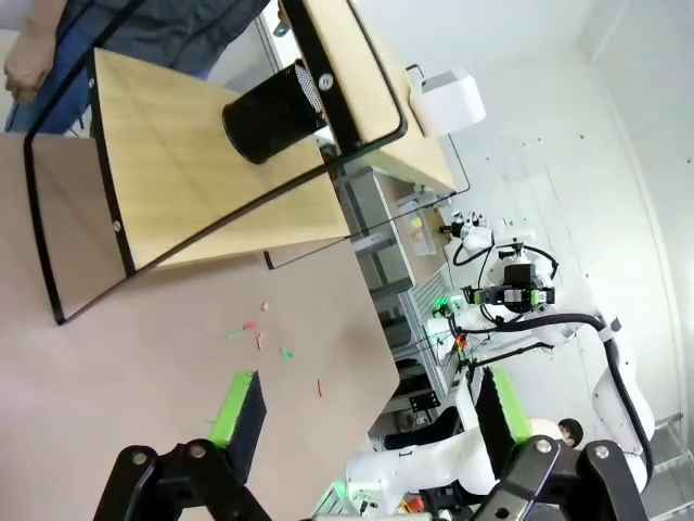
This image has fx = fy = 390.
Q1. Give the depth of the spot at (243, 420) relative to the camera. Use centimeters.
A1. Around 11.4 centimeters

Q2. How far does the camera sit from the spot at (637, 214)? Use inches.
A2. Around 108.1 inches

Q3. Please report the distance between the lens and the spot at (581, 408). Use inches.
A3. Around 124.7 inches

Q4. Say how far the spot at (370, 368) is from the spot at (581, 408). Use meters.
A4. Around 3.373 meters

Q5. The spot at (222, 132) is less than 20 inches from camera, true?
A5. Yes

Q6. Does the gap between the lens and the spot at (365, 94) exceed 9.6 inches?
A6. No

